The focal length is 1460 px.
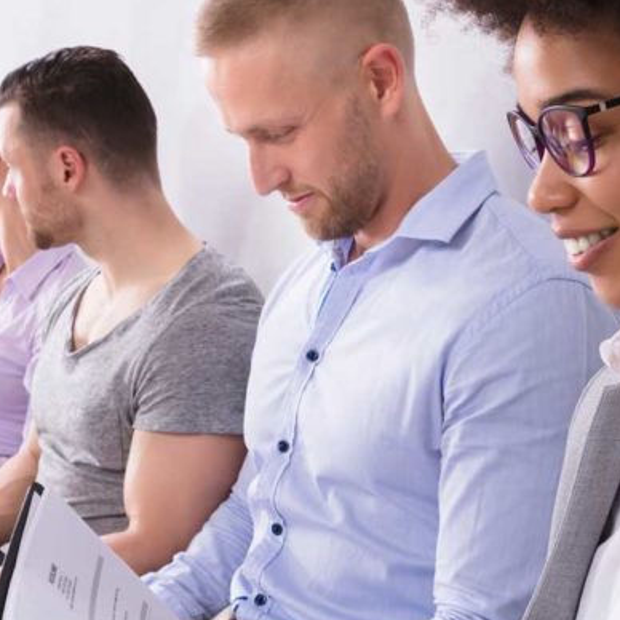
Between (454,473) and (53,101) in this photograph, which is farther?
(53,101)

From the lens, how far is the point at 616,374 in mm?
1154

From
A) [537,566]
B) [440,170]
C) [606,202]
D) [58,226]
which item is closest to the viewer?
[606,202]

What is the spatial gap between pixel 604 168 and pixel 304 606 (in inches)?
29.0

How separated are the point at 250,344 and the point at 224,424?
0.45 ft

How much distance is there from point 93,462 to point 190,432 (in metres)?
0.20

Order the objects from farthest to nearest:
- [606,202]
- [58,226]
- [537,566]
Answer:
[58,226], [537,566], [606,202]

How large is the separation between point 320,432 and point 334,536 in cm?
12

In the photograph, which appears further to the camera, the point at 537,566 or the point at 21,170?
the point at 21,170

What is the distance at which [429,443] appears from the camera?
5.02 ft

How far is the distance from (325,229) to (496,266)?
27cm

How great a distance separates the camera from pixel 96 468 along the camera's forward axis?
2106 millimetres

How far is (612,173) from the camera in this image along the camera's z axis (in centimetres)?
106

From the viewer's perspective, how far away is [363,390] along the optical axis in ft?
5.19

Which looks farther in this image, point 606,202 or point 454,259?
point 454,259

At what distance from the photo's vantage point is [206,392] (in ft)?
6.57

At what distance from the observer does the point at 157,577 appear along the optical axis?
1.84 meters

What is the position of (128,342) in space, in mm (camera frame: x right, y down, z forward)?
(-258, 47, 2067)

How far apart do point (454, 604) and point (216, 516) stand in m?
0.55

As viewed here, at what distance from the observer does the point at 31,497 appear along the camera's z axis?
120cm

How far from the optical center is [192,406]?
6.52 feet

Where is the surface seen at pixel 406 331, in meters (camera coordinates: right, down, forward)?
(0.10, 0.02, 1.58)

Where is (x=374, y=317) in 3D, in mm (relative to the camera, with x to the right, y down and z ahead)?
(73, 8, 1642)
